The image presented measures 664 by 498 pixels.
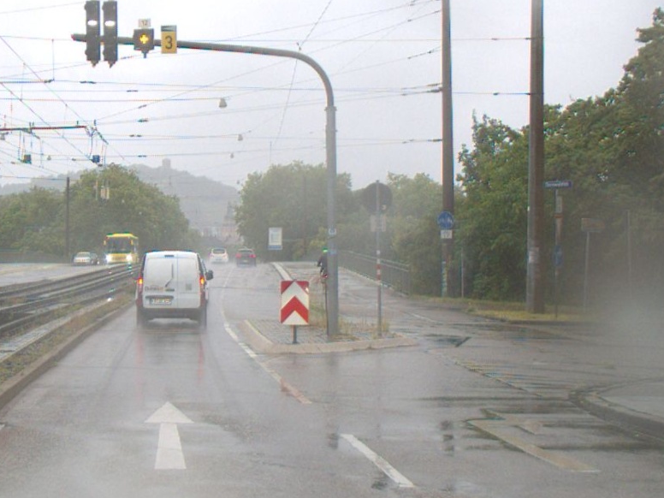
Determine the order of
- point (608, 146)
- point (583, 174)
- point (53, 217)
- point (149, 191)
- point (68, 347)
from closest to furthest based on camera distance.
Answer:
1. point (68, 347)
2. point (149, 191)
3. point (53, 217)
4. point (583, 174)
5. point (608, 146)

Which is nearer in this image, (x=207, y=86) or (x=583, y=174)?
(x=207, y=86)

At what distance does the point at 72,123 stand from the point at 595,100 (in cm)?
2971

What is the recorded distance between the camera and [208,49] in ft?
80.8

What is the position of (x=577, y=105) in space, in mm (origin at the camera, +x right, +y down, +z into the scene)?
(9246, -5189, 53895)

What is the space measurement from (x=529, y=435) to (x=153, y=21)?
15.4 metres

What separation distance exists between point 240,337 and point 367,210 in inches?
124

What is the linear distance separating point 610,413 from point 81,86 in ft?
46.3

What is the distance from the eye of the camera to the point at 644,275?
158ft

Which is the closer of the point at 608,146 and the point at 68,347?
the point at 68,347

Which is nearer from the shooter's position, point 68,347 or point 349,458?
point 68,347

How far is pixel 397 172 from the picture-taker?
2489cm

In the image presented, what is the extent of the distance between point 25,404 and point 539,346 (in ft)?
48.4

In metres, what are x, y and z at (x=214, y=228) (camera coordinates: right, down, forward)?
(-2.11, -0.36, 24.78)

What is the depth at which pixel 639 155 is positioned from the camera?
47.7 meters

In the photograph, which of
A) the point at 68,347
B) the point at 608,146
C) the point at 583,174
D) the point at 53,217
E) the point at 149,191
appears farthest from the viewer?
the point at 608,146

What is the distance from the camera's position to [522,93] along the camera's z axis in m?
40.6

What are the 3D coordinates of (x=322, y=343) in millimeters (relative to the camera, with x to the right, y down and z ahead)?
(-187, 1610, 24794)

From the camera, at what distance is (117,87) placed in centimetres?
2630

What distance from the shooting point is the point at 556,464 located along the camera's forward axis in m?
10.9

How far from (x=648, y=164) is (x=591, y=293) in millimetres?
4893

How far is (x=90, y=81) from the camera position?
26.1m

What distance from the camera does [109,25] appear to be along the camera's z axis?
26.0 meters
